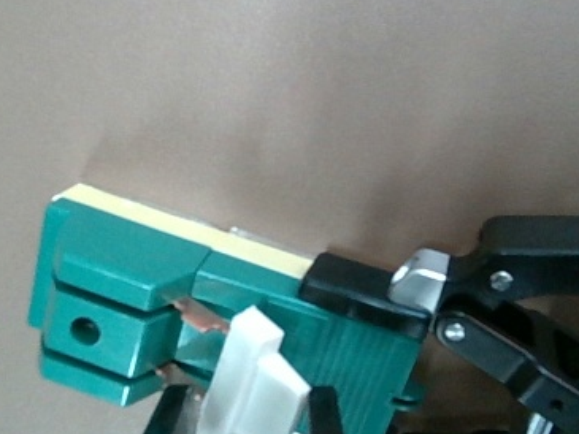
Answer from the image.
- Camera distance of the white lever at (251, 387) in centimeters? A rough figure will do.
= 15
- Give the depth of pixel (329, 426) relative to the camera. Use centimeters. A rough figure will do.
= 14
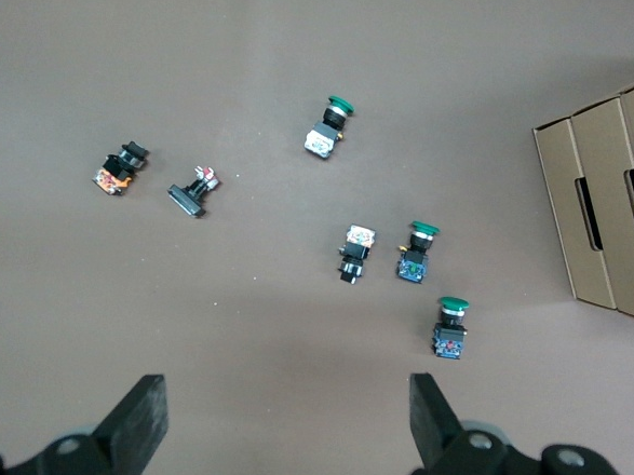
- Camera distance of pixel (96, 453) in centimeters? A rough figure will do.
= 11
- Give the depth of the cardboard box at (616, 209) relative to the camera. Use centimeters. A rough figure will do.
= 44
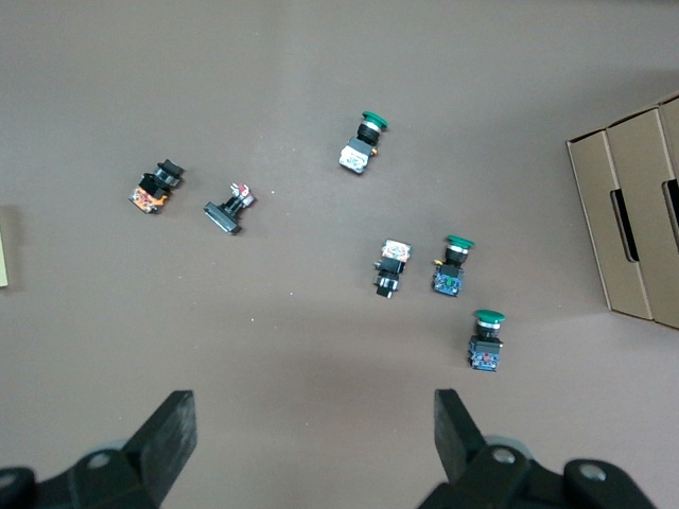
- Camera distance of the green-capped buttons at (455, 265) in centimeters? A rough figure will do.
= 55
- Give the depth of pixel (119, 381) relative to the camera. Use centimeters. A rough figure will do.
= 60
